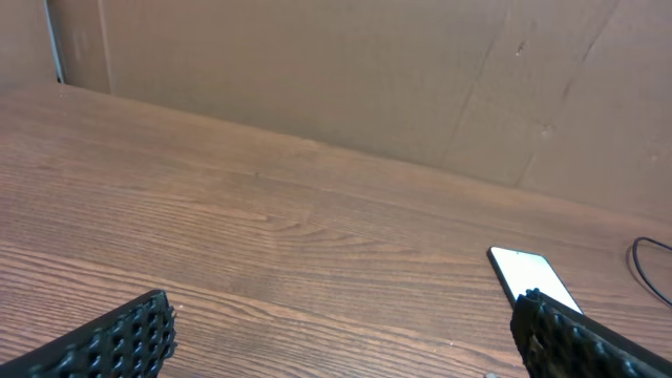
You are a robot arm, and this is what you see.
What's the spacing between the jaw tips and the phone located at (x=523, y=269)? That's about 14.8in.
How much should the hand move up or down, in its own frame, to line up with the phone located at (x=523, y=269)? Shift 7.3in down.
